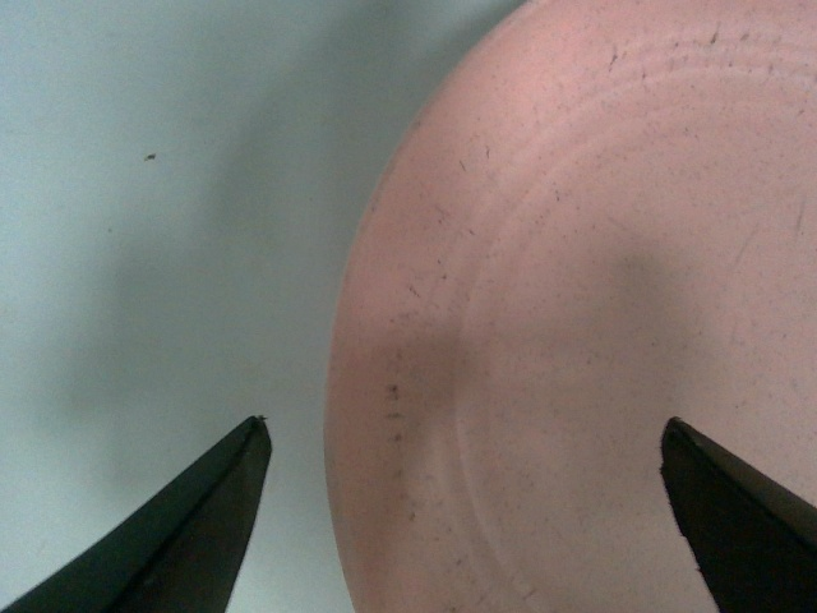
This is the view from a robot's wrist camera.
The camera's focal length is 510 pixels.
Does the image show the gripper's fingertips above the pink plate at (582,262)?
No.
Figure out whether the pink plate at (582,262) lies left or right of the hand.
Right, that's it.
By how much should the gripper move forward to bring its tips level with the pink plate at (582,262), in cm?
4.7 centimeters or so.
